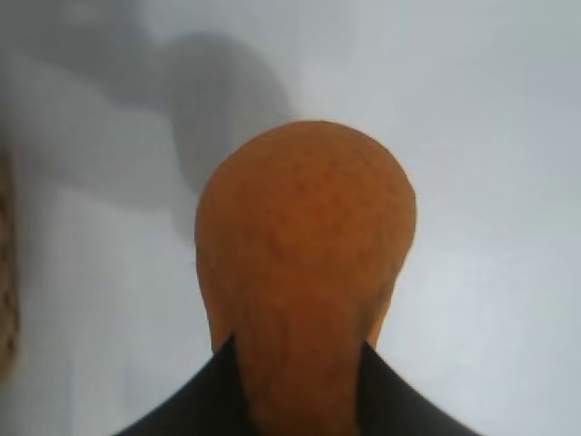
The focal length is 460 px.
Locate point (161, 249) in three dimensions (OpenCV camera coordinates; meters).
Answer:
(-0.063, 0.022, 0.226)

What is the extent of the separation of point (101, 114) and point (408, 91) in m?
0.13

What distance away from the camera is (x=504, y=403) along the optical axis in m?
0.24

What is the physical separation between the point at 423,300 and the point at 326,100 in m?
0.11

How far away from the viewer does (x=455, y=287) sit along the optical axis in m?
0.23

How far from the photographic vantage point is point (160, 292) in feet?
0.76

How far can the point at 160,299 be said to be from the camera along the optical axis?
23.2 cm

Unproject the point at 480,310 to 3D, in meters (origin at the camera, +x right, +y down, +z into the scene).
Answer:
(0.092, 0.053, 0.232)

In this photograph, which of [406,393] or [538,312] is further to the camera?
[538,312]

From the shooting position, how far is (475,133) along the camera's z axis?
0.21 meters

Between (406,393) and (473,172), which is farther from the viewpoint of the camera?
(473,172)

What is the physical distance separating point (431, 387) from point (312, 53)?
172mm

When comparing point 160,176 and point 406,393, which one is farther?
point 160,176

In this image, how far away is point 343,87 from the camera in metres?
0.20

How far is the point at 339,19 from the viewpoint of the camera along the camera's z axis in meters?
0.20

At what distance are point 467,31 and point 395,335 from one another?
0.472 feet

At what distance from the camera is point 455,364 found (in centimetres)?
23.6

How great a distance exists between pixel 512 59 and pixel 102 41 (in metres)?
0.17

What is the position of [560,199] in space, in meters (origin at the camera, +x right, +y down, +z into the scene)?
(0.123, -0.001, 0.220)

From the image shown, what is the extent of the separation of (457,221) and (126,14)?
0.17m

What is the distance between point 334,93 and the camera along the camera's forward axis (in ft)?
0.67
